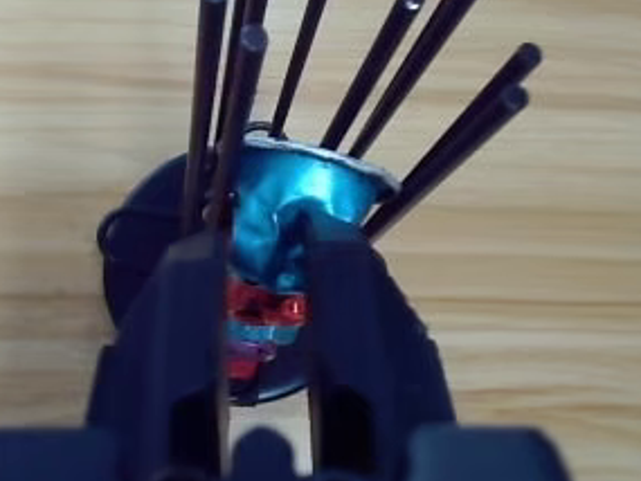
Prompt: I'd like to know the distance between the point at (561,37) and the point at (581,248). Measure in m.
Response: 0.110 m

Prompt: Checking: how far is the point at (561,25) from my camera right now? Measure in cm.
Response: 35.4 cm

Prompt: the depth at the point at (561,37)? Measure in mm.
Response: 352 mm

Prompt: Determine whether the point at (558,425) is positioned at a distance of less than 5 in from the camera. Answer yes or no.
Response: no

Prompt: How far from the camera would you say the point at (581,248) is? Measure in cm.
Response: 32.0 cm

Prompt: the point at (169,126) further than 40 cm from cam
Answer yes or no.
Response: no

